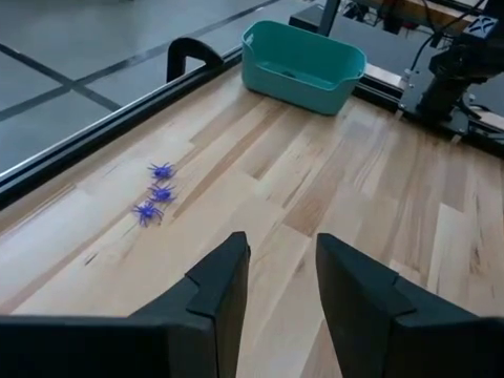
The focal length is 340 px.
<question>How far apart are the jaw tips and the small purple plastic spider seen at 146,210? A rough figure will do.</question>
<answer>Around 28 centimetres.</answer>
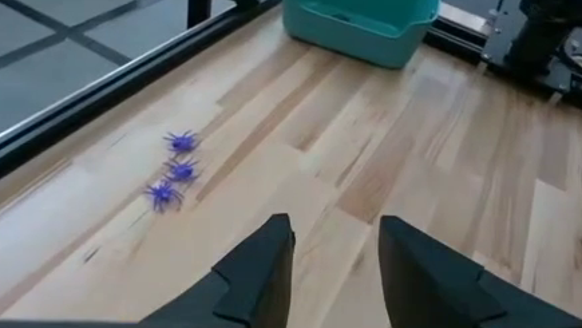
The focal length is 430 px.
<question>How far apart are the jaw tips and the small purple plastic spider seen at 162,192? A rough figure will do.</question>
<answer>Around 28 centimetres.</answer>
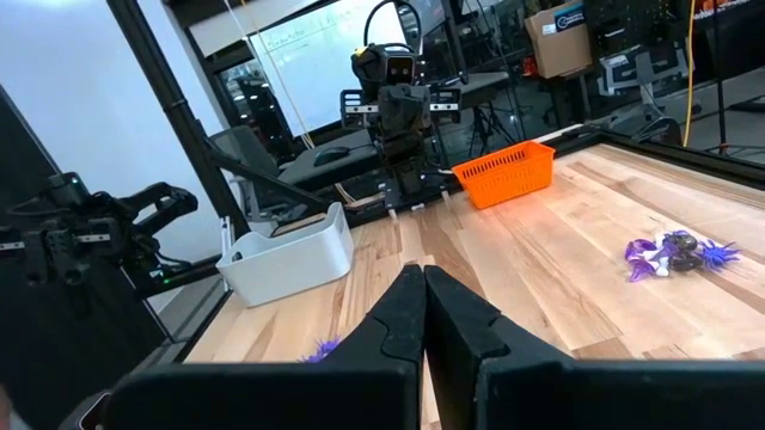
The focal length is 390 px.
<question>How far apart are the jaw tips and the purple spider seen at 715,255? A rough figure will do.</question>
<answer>Around 37 centimetres.</answer>
